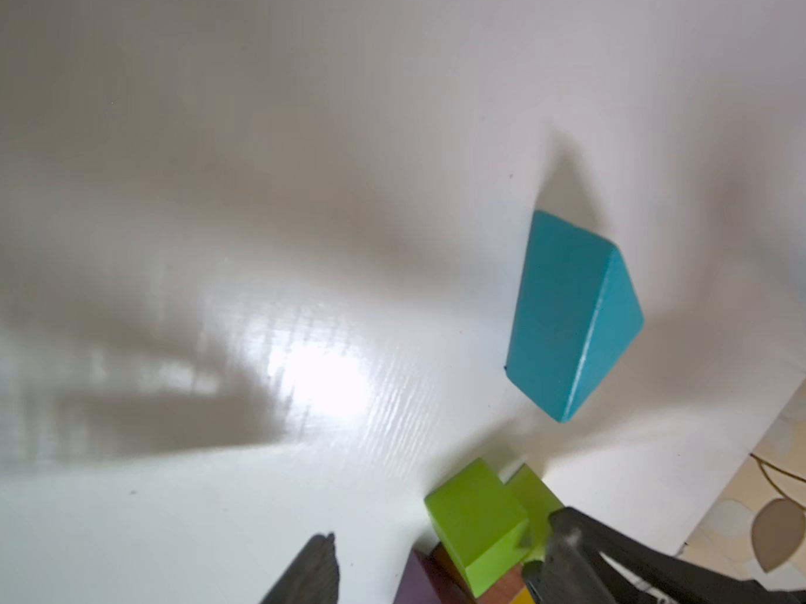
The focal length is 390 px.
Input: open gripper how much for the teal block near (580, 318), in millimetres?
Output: 40 millimetres
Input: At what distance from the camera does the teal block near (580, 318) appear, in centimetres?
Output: 11.3 centimetres
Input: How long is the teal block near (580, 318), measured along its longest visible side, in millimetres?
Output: 58 millimetres
